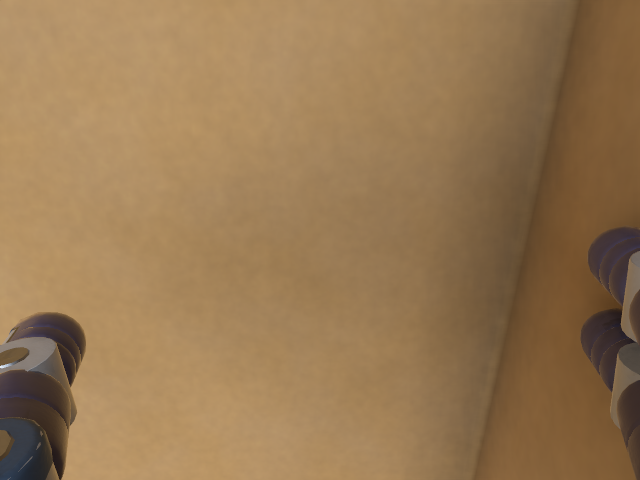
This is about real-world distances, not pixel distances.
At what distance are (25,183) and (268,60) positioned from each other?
110 millimetres

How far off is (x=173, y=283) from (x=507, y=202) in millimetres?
145

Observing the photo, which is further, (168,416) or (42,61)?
(168,416)

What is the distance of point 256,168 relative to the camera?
0.623 ft

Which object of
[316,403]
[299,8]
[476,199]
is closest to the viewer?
[299,8]

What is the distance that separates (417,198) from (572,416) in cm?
9.5

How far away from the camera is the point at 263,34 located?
0.568ft

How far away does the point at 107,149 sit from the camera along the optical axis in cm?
18.7

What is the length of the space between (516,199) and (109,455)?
229 millimetres

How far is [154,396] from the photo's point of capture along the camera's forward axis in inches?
8.95

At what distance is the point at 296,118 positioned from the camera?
18.3cm

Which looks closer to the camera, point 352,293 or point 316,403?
point 352,293

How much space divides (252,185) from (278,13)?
6.4 centimetres

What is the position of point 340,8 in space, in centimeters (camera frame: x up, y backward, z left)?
(8.3, -17.0, -0.7)

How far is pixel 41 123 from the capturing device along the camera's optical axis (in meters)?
0.184

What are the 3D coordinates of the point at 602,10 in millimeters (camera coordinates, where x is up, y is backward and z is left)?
(74, -153, -91)

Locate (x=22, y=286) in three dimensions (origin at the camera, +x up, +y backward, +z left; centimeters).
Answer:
(-2.0, -20.7, 13.0)

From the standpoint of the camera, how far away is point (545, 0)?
0.170 m

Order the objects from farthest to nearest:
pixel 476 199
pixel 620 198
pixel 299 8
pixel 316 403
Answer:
pixel 316 403 → pixel 476 199 → pixel 299 8 → pixel 620 198

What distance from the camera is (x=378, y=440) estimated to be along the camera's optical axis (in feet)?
0.778

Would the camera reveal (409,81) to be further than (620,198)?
Yes

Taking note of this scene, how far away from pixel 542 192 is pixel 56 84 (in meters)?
0.191

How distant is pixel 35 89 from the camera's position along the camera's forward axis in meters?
0.179
